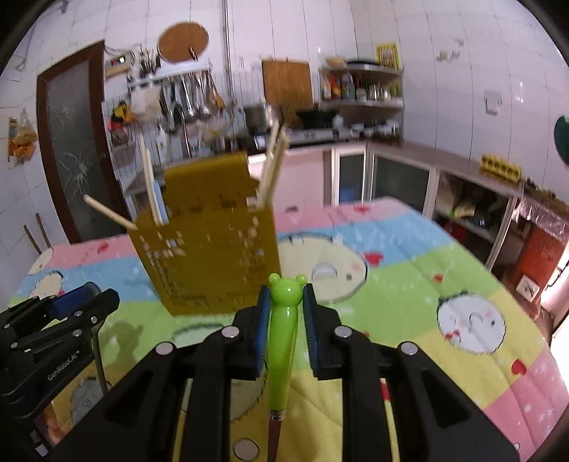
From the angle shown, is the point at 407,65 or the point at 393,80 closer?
the point at 407,65

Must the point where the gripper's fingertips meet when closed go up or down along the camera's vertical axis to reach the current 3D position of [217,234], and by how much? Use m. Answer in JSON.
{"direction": "up", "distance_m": 0.036}

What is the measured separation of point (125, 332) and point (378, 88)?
2059 mm

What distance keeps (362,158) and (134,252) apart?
4.823ft

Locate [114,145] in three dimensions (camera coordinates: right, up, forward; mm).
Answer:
(-1057, 549, 970)

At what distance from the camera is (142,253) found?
19.5 cm

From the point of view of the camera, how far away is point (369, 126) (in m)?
1.72

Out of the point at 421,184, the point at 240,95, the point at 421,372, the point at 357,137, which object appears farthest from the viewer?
the point at 357,137

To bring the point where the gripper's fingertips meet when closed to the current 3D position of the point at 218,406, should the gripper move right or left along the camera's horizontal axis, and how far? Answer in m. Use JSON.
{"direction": "left", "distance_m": 0.018}

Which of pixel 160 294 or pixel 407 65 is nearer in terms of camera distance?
pixel 160 294

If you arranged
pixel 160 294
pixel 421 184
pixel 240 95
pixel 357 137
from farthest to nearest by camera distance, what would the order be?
pixel 357 137, pixel 240 95, pixel 421 184, pixel 160 294

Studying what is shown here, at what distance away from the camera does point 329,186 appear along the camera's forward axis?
1.43 m

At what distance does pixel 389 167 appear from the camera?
130.3 cm

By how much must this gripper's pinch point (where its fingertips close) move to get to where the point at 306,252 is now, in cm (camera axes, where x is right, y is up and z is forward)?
(3.1, 0.8, 19.6)

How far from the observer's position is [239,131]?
4.756ft

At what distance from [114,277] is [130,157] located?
1.33m

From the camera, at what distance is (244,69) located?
1277 millimetres

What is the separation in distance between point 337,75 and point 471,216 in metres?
1.56

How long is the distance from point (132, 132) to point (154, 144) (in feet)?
0.64

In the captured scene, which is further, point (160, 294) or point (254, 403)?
point (160, 294)

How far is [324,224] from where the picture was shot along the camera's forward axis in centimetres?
38.8

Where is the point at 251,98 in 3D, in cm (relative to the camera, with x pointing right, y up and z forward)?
(-25.6, 102.0, 141.5)

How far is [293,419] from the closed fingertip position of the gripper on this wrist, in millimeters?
120

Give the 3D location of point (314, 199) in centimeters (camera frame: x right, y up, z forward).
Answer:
(19.6, 22.9, 145.5)

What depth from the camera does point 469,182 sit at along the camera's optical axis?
3.528 feet

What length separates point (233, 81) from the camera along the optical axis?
4.218ft

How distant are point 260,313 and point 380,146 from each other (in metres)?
1.50
